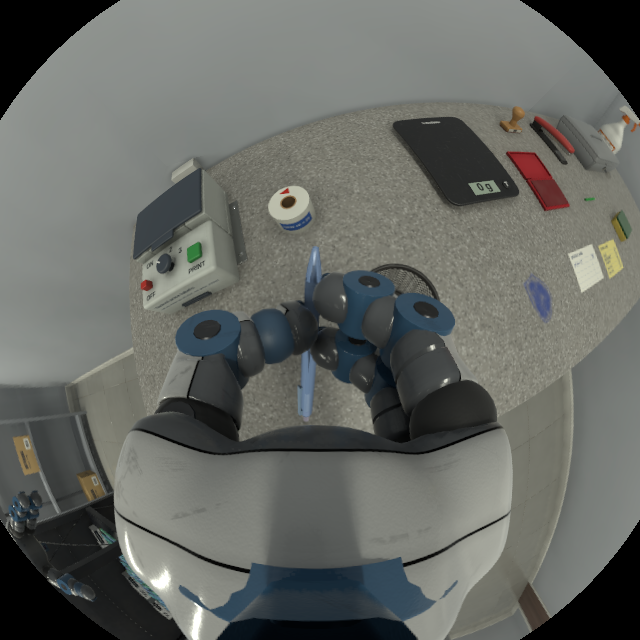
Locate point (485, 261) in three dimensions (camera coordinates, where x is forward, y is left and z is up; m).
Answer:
(0.262, -0.241, 0.085)

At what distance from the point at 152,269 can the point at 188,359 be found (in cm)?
33.2

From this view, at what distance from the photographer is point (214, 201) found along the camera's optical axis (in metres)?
0.299

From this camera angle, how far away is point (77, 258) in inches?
15.35

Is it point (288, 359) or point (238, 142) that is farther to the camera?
point (238, 142)

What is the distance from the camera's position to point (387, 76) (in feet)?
0.807

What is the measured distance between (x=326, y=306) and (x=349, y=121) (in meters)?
0.468

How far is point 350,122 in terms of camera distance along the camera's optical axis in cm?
33.2

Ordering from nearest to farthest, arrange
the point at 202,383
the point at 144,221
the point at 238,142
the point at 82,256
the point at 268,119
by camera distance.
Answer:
1. the point at 202,383
2. the point at 144,221
3. the point at 268,119
4. the point at 238,142
5. the point at 82,256

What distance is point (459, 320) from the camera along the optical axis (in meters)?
0.264

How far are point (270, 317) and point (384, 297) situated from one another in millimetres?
44

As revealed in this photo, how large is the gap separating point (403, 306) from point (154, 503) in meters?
0.085

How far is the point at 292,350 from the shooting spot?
9.3cm

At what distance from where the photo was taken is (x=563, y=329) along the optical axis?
0.220 m

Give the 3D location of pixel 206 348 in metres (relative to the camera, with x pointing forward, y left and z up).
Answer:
(0.070, 0.038, -0.010)

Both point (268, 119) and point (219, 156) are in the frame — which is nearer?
point (268, 119)

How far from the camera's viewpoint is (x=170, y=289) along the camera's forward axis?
274 millimetres

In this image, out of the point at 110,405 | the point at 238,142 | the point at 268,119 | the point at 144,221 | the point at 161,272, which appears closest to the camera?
the point at 161,272

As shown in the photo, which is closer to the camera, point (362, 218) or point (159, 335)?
point (362, 218)

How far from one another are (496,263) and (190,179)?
0.485 metres

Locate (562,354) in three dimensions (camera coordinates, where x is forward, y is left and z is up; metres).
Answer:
(0.216, -0.398, -0.057)

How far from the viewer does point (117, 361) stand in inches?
61.88

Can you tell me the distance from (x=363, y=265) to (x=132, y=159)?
0.502 metres
